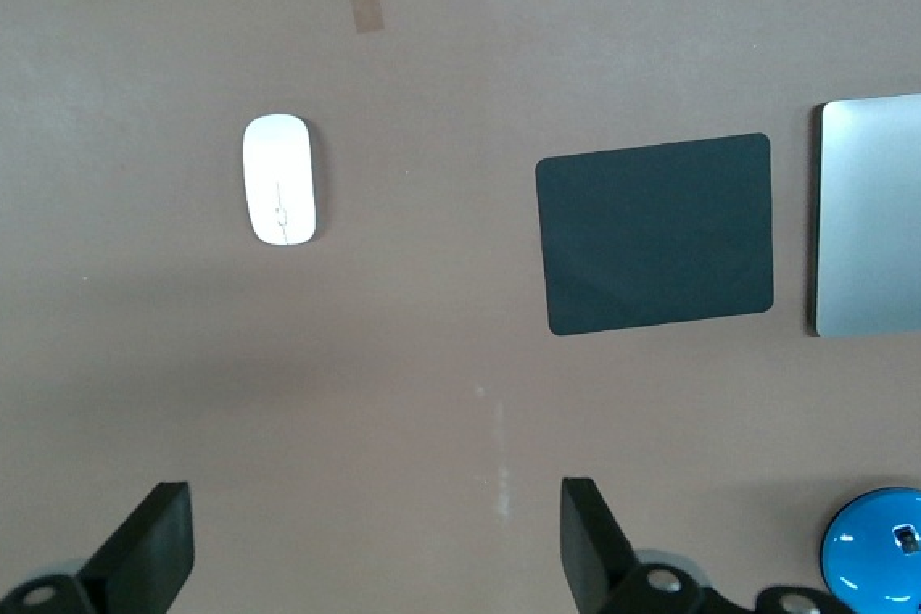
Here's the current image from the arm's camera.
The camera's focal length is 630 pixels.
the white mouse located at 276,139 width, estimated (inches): 2.3
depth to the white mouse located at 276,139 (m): 0.535
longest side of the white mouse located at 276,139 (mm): 113
